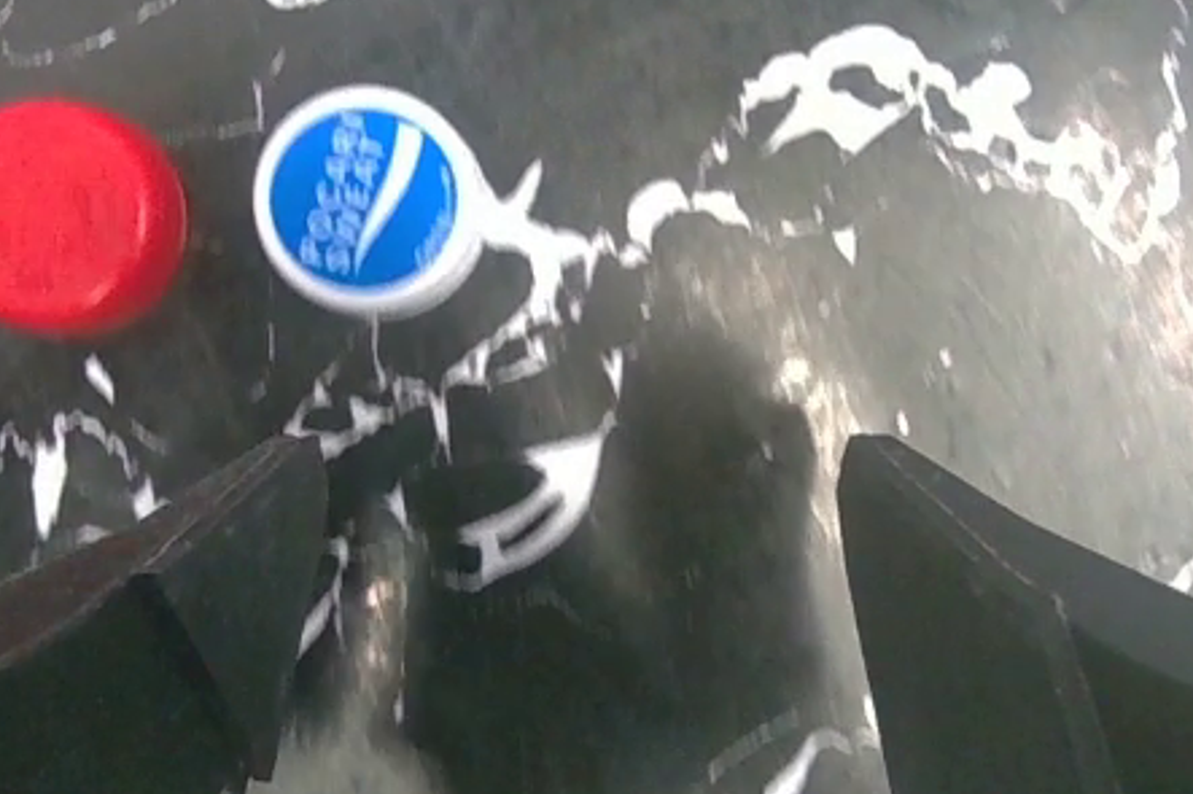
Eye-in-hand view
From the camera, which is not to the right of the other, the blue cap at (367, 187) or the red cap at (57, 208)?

the red cap

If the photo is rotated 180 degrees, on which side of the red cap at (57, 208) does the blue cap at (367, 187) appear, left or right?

left

